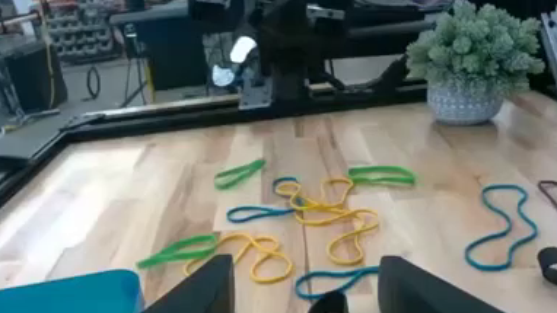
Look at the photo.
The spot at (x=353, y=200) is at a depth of 0.35 meters.
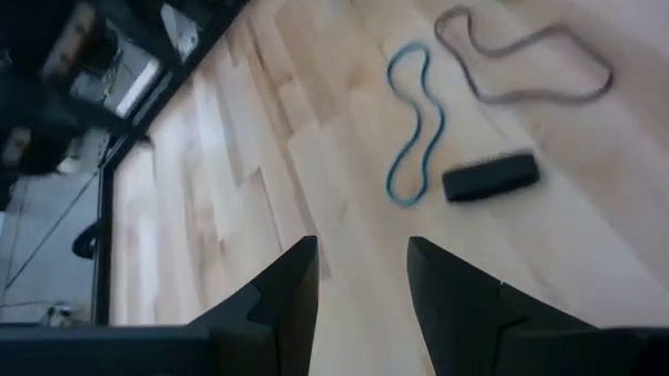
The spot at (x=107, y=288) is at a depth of 0.55 meters.
